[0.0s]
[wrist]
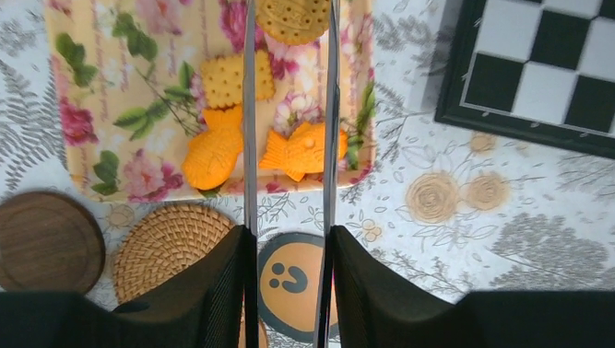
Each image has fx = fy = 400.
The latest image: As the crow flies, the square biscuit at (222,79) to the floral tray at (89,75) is 9.4cm.
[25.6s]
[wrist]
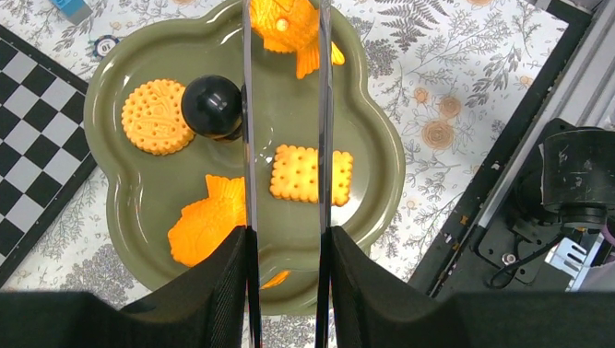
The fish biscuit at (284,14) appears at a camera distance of 18.7cm.
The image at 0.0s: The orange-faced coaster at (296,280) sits 30.3cm from the camera.
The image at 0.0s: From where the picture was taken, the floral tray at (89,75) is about 27.2cm away.
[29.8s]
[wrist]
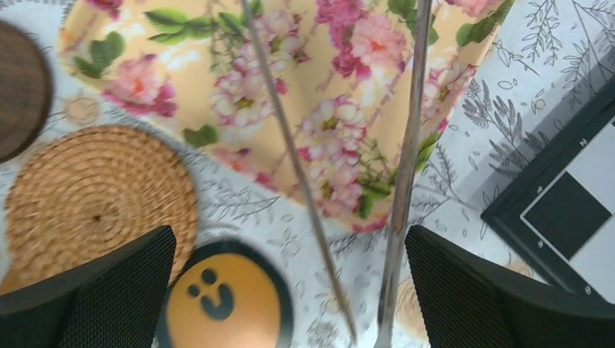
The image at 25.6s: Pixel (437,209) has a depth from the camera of 48.1cm.
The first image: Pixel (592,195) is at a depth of 30.2cm.
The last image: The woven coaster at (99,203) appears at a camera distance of 21.9cm.
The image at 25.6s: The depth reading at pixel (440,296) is 45.7cm.
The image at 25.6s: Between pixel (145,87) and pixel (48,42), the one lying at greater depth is pixel (48,42).
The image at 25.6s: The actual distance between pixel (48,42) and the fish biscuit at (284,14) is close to 52.6cm.
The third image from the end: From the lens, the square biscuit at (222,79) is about 26.9cm away.
